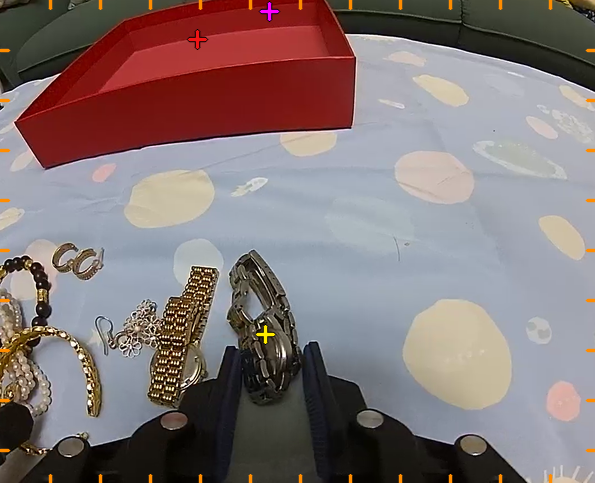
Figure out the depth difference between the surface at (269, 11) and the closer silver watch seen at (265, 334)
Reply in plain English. by 21.6 cm
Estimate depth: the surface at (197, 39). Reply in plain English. The surface at (197, 39) sits about 35.3 cm away.
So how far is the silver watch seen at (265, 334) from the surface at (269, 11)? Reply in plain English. They're about 37.4 cm apart.
